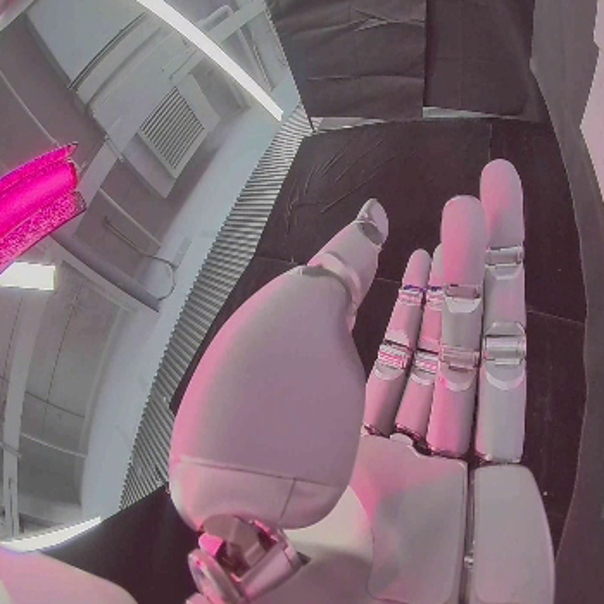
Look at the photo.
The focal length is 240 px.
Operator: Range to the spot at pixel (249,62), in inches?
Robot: It's 87.3 in away.
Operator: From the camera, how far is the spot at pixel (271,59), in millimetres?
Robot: 2293 mm, roughly.
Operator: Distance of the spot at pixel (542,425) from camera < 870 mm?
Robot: Yes
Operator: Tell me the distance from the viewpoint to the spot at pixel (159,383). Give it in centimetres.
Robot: The depth is 117.9 cm.
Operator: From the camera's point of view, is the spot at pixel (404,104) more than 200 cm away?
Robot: No
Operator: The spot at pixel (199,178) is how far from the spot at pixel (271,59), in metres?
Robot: Just about 1.540 m.
